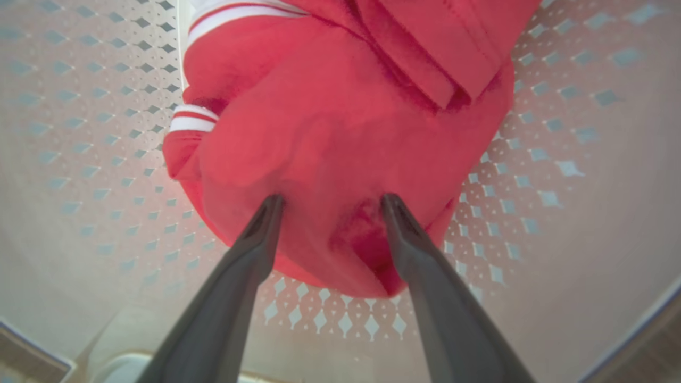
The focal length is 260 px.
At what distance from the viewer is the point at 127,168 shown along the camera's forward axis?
0.151 meters

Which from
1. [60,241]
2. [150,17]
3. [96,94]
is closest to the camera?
[60,241]

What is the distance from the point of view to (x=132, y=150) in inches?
6.21

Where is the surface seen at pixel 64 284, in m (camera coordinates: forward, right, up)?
(0.103, -0.117, -0.043)

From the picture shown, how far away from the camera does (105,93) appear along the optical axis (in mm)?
141

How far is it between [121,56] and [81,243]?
10.7 cm

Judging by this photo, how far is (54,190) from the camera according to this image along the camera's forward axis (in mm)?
117

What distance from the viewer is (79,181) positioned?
0.419 feet

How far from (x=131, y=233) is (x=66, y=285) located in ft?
0.120

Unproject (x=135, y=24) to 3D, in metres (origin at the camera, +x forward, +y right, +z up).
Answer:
(0.151, -0.124, 0.095)

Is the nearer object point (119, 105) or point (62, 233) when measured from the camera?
point (62, 233)

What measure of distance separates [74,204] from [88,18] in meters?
0.095

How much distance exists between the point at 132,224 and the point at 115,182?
27mm

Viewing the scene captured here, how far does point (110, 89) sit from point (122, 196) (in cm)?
6.2

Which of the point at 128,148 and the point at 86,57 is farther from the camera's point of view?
the point at 128,148

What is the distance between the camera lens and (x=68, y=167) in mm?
125

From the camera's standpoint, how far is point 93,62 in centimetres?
13.3

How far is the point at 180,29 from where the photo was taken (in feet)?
0.585

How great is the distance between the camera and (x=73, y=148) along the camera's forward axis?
127mm

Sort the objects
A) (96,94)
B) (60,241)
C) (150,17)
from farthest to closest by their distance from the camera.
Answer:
(150,17), (96,94), (60,241)

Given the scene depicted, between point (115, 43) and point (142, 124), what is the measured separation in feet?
0.156

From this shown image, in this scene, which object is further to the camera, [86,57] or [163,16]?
[163,16]

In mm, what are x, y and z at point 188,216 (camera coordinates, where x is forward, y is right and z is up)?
(161, -95, -21)
